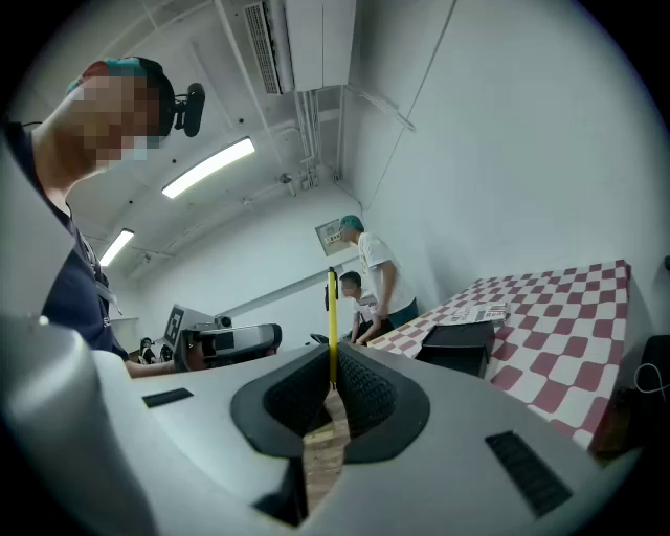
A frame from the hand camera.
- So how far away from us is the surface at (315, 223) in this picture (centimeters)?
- 278.3 centimeters
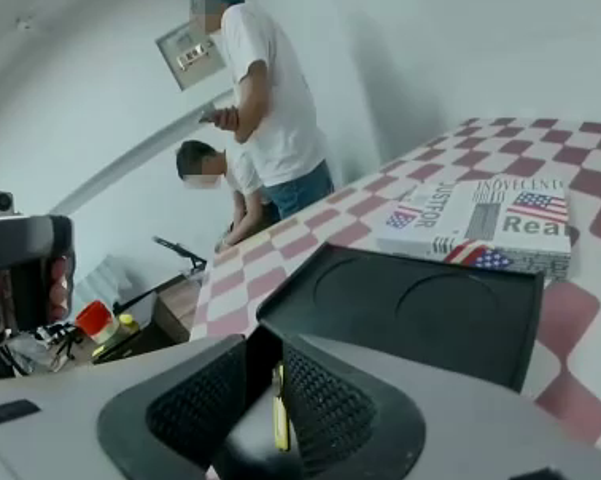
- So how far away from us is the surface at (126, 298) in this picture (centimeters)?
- 245.9 centimeters
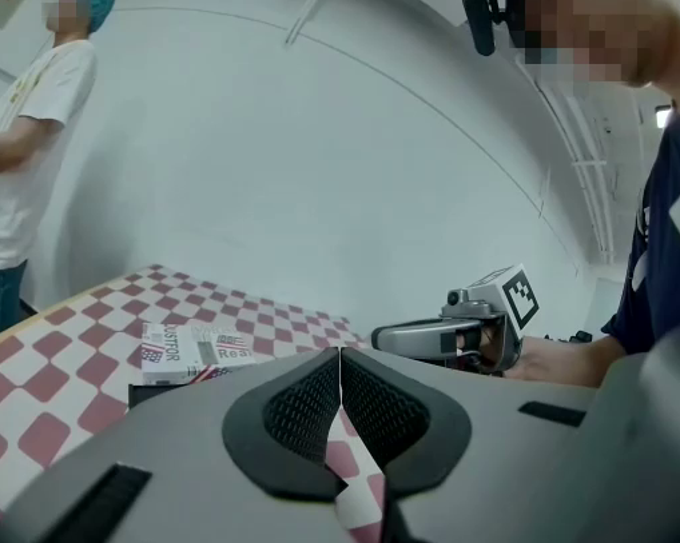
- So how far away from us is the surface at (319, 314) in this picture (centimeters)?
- 101.9 centimeters
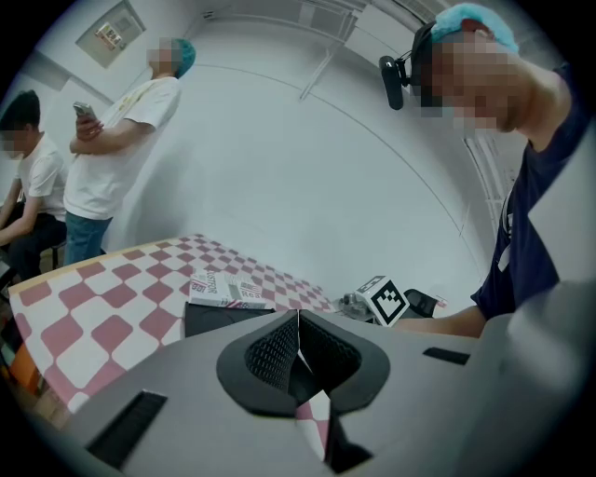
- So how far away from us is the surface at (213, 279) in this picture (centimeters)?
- 45.5 centimeters
